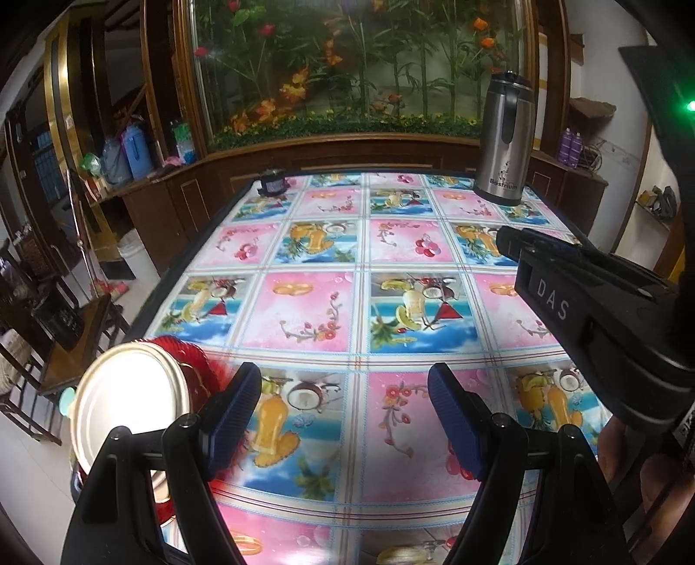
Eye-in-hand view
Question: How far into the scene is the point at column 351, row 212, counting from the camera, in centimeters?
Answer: 48.1 centimeters.

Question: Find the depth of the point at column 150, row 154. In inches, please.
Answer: It's 43.5 inches away.

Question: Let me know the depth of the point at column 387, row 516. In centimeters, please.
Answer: I'd estimate 15.0 centimeters.

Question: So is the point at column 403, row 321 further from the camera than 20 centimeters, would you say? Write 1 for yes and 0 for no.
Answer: 1

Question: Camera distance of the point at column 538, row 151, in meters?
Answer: Around 1.081 meters.

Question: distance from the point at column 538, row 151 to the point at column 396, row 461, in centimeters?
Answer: ~171.1 centimeters

